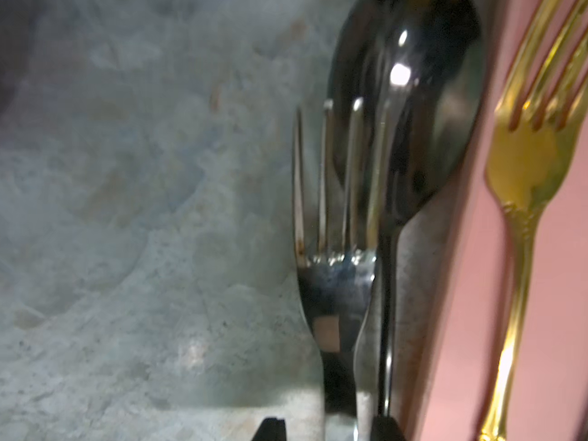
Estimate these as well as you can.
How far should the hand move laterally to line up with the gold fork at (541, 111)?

2.2 inches to the right

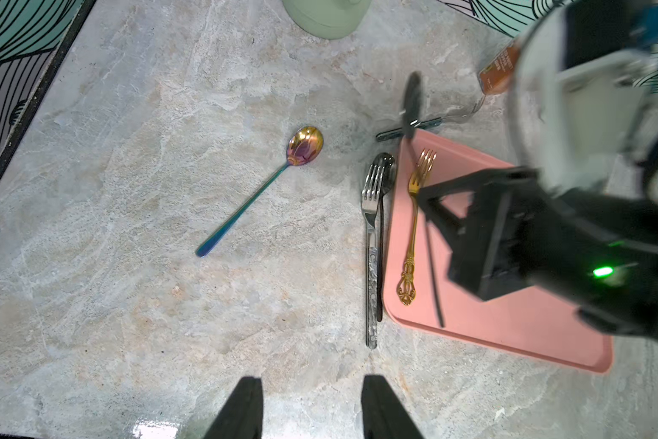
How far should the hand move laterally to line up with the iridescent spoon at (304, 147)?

0.4 inches to the left

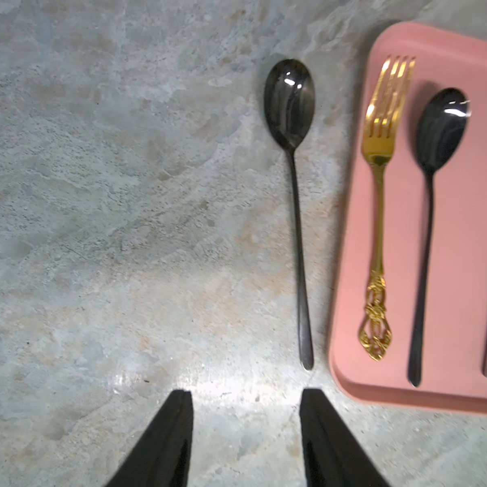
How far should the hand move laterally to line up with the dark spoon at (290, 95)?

1.2 inches to the right

